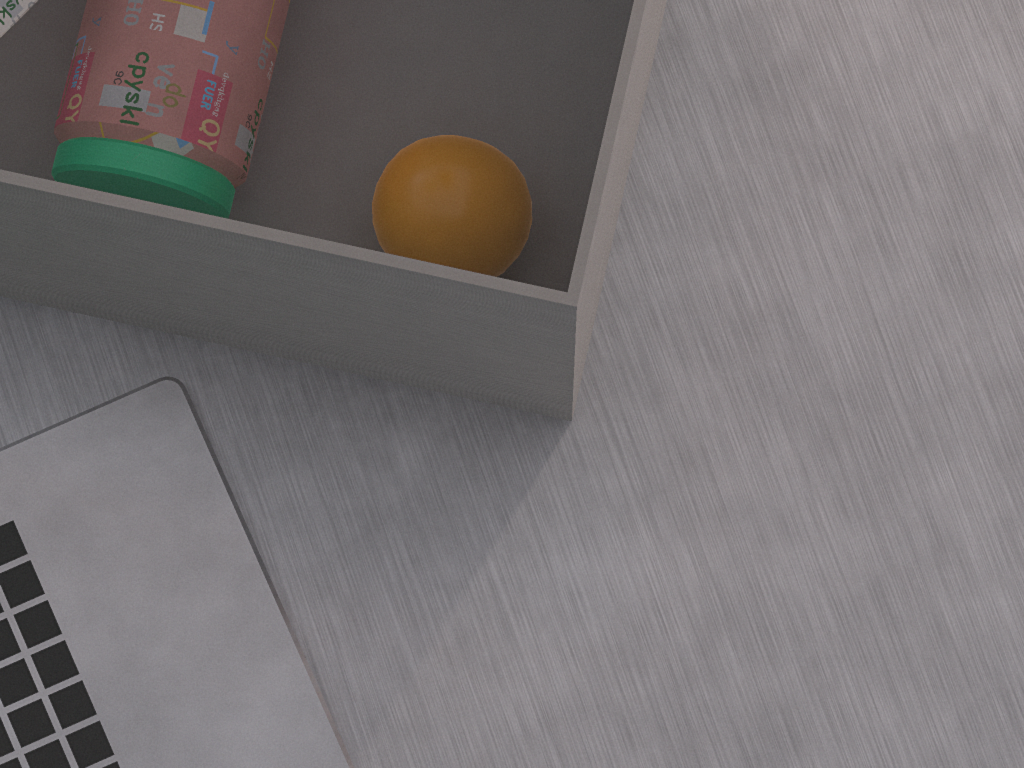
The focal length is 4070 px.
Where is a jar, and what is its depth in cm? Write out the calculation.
Location: (167, 98)
Opposite edges: (70, 66), (262, 112)
Size in the image = sqrt((262 - 70)^2 + (112 - 66)^2) = 197 px
True size ≈ 8.4 cm
Depth = focal length * true size / size in the image = 4070 * 8.4 / 197 = 173.5 cm
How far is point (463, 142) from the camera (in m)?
1.737
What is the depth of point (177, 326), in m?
1.764
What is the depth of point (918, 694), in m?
1.747
